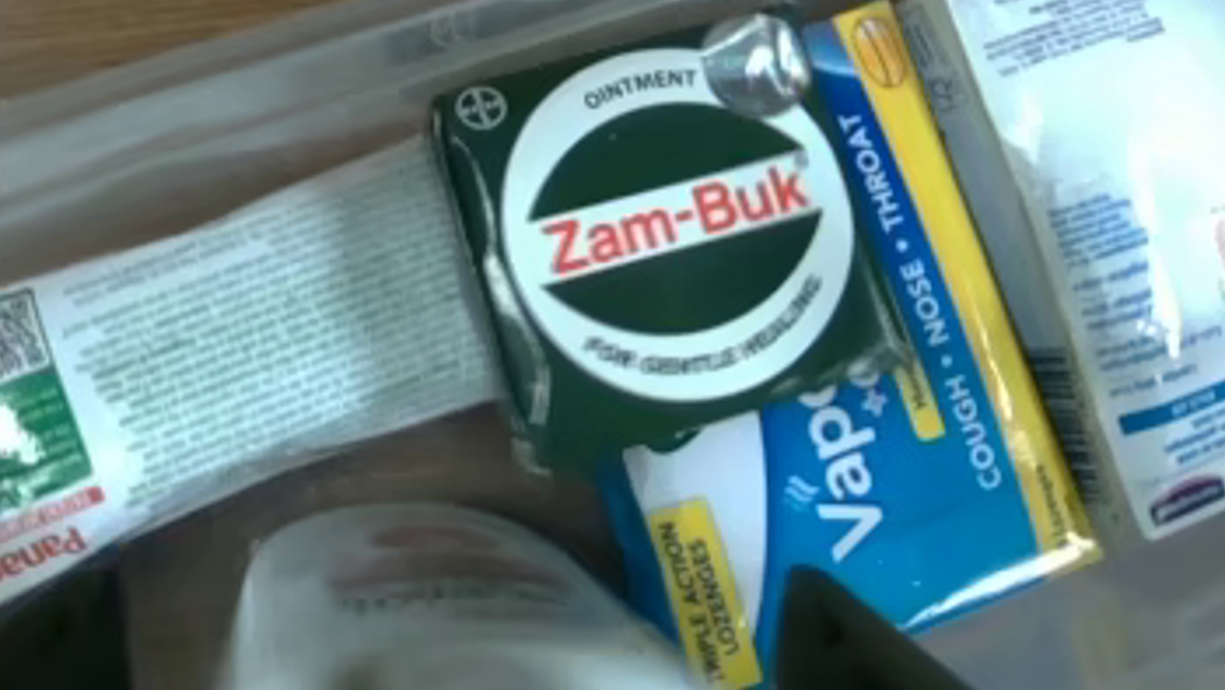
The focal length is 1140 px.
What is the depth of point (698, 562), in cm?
19.5
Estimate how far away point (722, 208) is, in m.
0.17
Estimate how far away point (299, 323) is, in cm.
19.2
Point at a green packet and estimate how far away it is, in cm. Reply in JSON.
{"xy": [677, 271], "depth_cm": 17.2}
